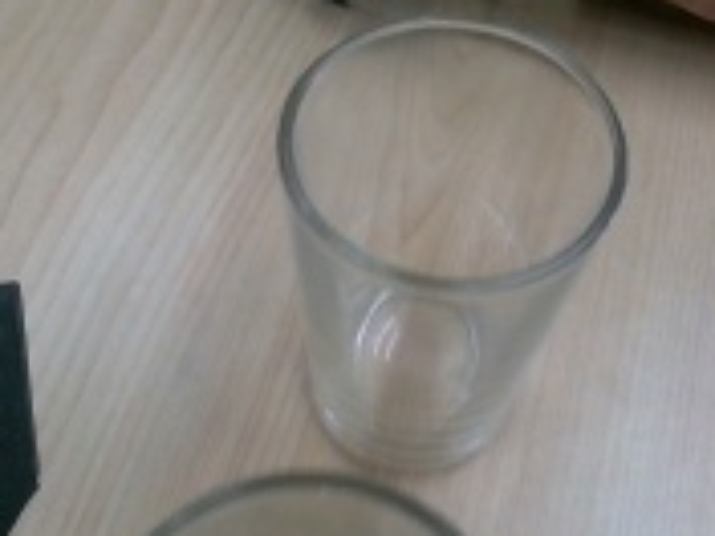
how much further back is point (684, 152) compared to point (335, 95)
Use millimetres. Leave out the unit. 121
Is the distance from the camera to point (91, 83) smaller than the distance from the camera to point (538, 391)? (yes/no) no
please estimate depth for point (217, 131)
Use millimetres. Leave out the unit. 299
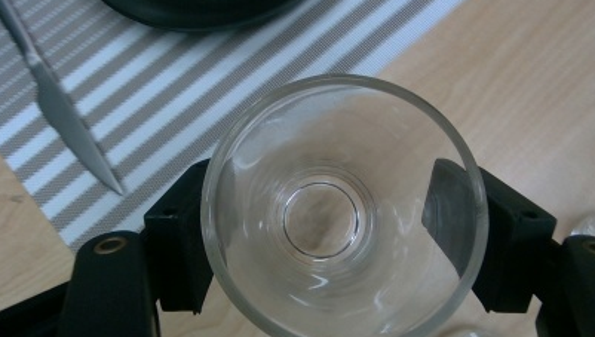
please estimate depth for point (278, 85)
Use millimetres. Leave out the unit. 226
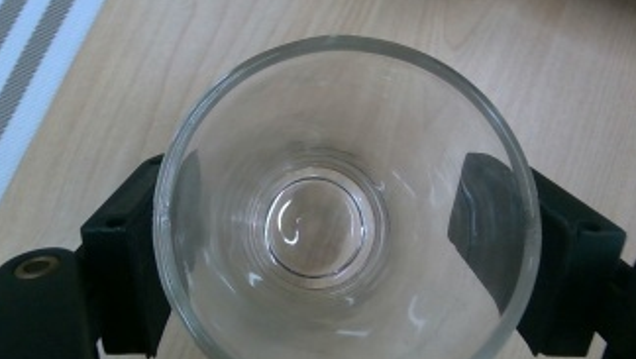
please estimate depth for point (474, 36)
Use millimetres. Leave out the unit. 217
